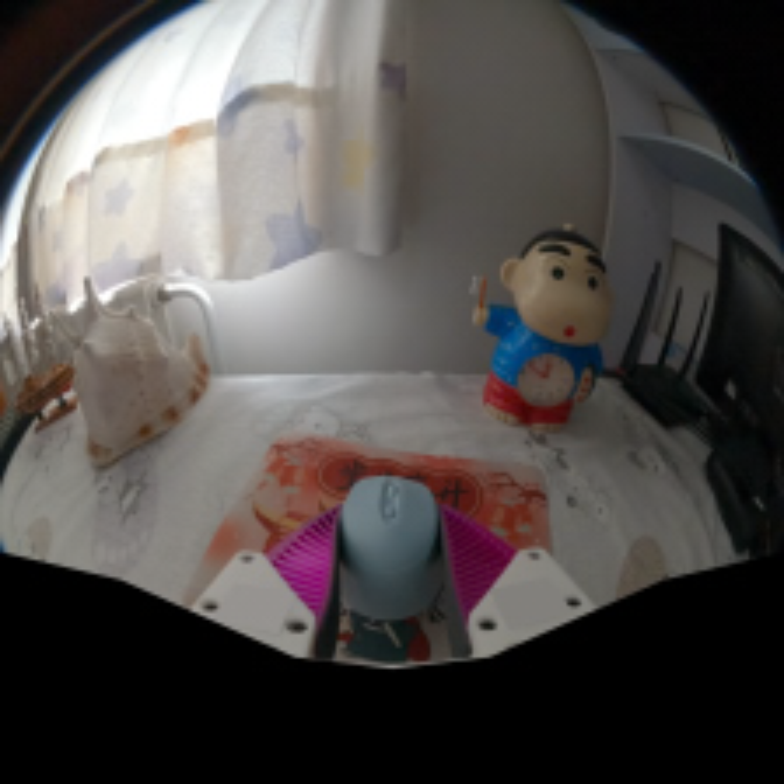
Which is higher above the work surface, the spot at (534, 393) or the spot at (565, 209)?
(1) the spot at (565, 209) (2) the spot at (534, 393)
(1) the spot at (565, 209)
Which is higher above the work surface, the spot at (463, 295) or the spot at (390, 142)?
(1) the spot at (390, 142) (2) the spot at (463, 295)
(1) the spot at (390, 142)
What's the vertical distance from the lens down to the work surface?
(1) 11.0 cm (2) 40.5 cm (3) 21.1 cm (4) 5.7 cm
(3) 21.1 cm
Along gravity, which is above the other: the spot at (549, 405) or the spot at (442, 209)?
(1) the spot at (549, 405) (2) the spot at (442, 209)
(2) the spot at (442, 209)
